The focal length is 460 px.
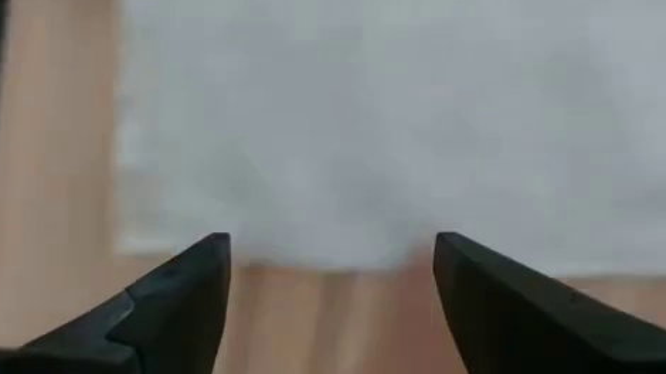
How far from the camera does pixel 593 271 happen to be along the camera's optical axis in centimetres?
16.2

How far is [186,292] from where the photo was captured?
0.072 metres

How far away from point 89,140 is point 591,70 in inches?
6.79

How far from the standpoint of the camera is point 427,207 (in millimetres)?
158

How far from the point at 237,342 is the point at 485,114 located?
11.4 cm

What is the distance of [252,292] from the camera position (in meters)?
0.155

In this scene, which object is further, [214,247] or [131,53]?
[131,53]

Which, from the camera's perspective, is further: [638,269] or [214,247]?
[638,269]

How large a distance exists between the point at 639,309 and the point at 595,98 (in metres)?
0.072

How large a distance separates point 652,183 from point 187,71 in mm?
162

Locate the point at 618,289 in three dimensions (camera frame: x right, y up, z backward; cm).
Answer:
(9.5, -3.4, -16.3)

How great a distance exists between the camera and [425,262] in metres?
0.158

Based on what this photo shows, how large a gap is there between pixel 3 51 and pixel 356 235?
139mm

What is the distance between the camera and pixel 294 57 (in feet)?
0.509

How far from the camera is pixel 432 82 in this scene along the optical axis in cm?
15.8

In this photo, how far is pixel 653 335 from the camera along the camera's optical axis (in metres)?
0.067

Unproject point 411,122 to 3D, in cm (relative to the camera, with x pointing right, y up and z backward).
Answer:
(2.6, 2.2, -15.8)

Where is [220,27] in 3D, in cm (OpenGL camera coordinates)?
(-3.9, 5.5, -15.4)

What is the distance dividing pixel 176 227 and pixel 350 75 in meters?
0.078

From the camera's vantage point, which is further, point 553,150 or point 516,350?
point 553,150

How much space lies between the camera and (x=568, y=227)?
0.161 metres
